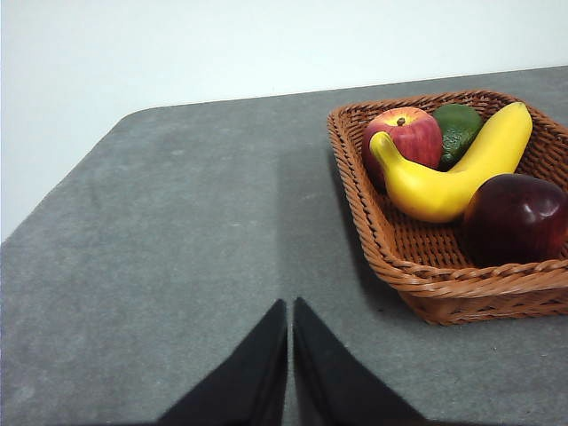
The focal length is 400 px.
From where this photo was taken, how far away is the glossy dark maroon plum @ <516, 219>? Use inches. Digits only. 9.8
the depth at the brown wicker basket @ <417, 267>? Use inches. Digits only. 8.3
Relative to the point at <294, 235>, how far back does the point at <445, 55> sit? Use inches. Digits only. 13.2
